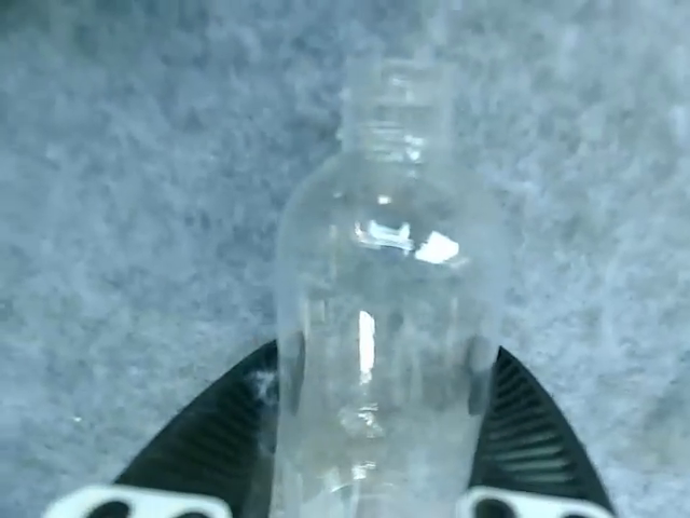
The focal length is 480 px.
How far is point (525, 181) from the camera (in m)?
0.104
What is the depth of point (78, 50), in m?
0.095
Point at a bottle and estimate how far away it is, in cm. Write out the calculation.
Location: (391, 256)
Opposite edges: (276, 287), (504, 289)
Apparent span = √((504 − 276)² + (289 − 287)²) = 228 px
Physical span ≈ 5.2 cm
Distance = focal length × physical span ÷ apparent span = 480 × 5.2 ÷ 228 = 10.9 cm
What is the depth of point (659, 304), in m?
0.114
